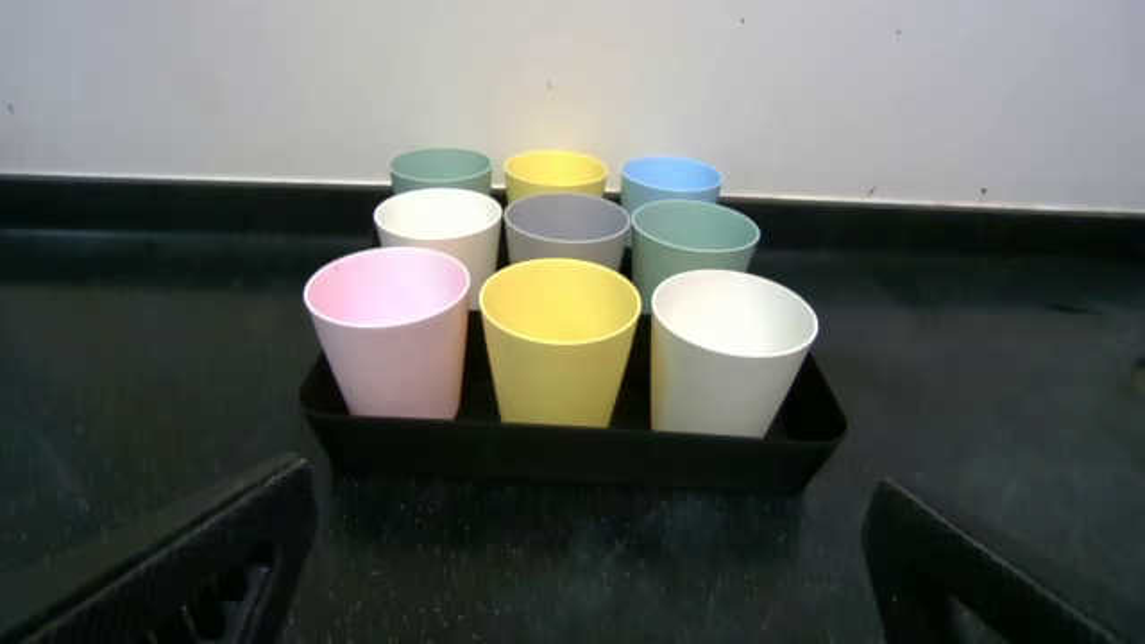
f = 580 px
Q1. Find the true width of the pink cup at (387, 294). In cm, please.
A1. 6.6

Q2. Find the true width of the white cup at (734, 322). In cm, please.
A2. 6.5

